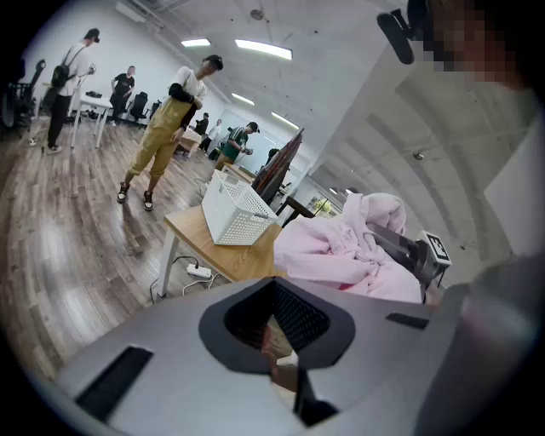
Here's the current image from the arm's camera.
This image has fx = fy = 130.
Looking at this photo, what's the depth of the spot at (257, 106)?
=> About 4.43 m.
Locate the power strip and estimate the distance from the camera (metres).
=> (197, 271), 1.01 m
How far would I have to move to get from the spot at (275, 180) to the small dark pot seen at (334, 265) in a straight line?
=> I'd need a view that shows the small dark pot, and this one doesn't.
